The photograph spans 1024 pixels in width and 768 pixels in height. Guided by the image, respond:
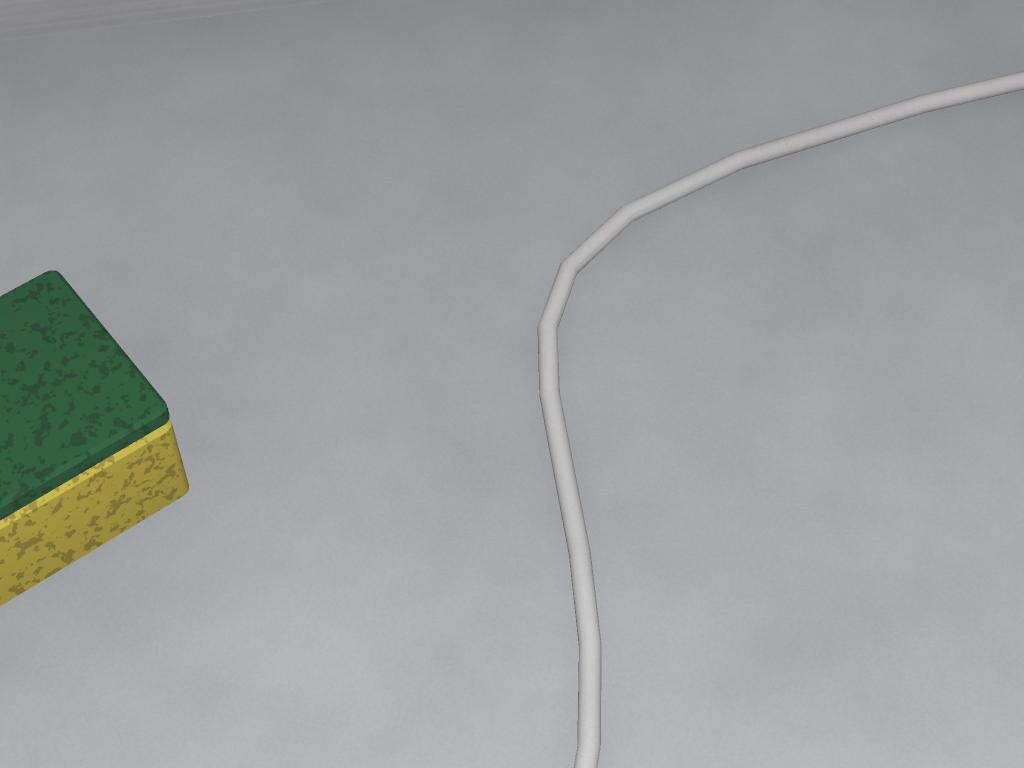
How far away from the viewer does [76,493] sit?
1.443 feet

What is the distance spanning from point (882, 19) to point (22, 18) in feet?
0.847

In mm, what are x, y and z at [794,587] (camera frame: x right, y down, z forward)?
(68, 49, 452)

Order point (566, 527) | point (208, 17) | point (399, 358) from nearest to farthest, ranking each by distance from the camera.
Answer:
point (566, 527)
point (399, 358)
point (208, 17)

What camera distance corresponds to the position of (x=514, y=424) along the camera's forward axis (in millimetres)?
482

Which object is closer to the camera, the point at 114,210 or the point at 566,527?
the point at 566,527

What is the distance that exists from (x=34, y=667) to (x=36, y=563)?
2.5 cm

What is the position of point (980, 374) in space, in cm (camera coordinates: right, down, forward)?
(12.1, -0.2, 48.9)

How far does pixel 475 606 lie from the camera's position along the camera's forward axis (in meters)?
0.450

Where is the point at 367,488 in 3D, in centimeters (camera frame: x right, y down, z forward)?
(-3.6, 2.6, 47.1)

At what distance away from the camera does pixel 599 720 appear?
1.402 ft

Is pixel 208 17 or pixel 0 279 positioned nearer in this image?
pixel 0 279

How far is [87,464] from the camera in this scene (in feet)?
1.428

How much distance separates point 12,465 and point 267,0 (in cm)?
20.0

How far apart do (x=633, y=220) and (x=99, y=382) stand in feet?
0.515

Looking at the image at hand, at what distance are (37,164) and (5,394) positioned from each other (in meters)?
0.117

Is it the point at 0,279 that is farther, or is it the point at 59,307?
the point at 0,279

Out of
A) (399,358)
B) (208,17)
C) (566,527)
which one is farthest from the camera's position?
(208,17)

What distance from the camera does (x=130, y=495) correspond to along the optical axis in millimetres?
454

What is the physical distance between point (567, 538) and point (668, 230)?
106 millimetres

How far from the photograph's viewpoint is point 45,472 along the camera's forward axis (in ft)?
1.411

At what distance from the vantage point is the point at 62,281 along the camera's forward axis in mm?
464

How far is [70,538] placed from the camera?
450mm
